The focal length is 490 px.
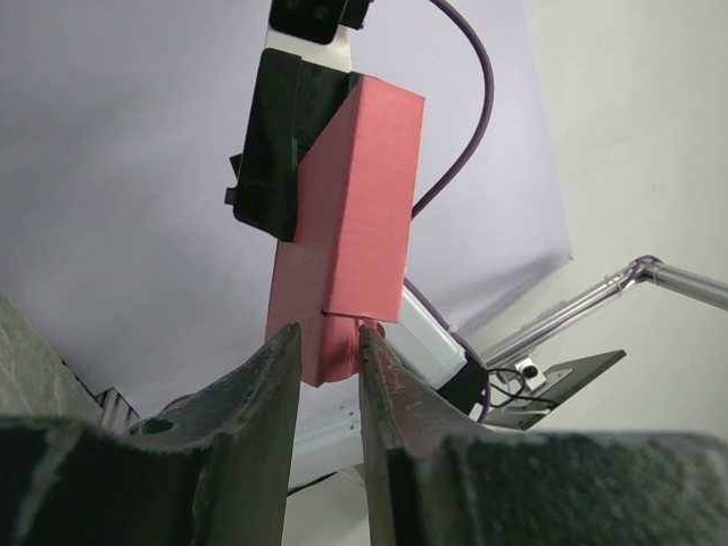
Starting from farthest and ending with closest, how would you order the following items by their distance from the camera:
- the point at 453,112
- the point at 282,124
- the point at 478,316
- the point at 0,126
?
the point at 478,316
the point at 453,112
the point at 0,126
the point at 282,124

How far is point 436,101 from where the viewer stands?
79.3 centimetres

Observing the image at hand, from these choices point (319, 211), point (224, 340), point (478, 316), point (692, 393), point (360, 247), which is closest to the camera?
point (360, 247)

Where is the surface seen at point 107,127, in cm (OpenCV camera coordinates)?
(-33.2, -18.8, 62.3)

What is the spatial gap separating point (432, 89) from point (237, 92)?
12.27 inches

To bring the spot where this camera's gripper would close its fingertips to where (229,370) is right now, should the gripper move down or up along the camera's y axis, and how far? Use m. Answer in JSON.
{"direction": "down", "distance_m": 0.137}

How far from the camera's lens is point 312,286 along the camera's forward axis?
6.96 inches

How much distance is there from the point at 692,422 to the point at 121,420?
146.7 centimetres

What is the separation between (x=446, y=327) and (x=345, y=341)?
0.391 meters

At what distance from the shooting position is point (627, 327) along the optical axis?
46.64 inches

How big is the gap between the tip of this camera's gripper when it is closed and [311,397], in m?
0.694

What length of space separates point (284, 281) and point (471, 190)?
70.4cm

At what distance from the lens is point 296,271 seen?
0.212m

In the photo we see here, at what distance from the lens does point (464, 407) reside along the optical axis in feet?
1.724

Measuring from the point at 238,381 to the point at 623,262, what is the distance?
3.966 feet

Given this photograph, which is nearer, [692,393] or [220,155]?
[220,155]

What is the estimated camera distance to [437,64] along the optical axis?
2.537 ft

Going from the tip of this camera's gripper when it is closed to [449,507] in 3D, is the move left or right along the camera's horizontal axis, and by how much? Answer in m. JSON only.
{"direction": "right", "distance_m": 0.017}

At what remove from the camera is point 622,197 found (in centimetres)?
107.3

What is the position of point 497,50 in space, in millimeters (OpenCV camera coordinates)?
(221, -368, 818)

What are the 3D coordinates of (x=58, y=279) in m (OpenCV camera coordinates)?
(-0.420, 0.009, 0.658)

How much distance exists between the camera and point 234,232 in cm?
71.2

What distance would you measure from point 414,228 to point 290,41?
0.565 m

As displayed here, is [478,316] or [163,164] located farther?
[478,316]

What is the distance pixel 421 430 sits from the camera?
7.4 cm

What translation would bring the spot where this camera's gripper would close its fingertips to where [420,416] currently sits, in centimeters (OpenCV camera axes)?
(2.0, 0.5, -6.8)

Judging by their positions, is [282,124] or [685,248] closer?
[282,124]
